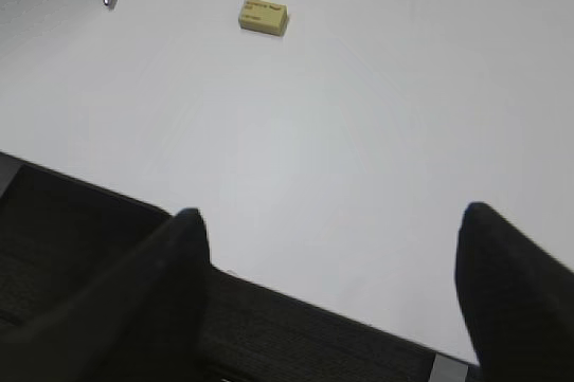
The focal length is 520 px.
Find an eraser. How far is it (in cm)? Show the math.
Position in the image: (262, 16)
Opposite edges: (241, 11), (286, 22)
Size in pixels = √((286 - 241)² + (22 - 11)²) = 46 px
True size ≈ 3.3 cm
Distance = focal length · true size / size in pixels = 520 · 3.3 / 46 = 37.3 cm
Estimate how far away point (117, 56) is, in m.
0.379
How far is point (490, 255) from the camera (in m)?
0.099
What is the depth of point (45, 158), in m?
0.345
